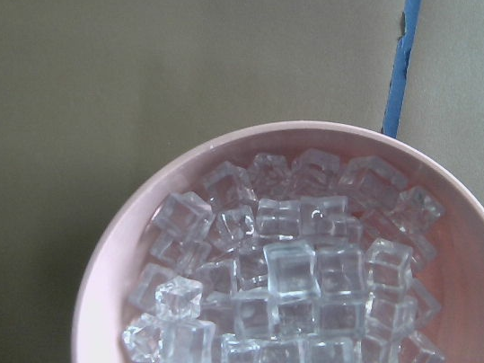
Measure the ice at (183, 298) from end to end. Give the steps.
Real size: about 2.4 cm
Edge pixels: (155, 298), (200, 298)
Apparent size = 200 - 155 = 45 px
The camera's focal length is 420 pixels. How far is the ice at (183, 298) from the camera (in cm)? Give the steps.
Distance = focal length * real size / apparent size = 420 * 2.4 / 45 = 22.4 cm
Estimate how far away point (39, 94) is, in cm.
27.7
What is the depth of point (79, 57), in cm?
27.6
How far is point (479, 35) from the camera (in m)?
0.276
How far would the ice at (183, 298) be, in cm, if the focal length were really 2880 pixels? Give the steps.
Distance = focal length * real size / apparent size = 2880 * 2.4 / 45 = 153.6 cm
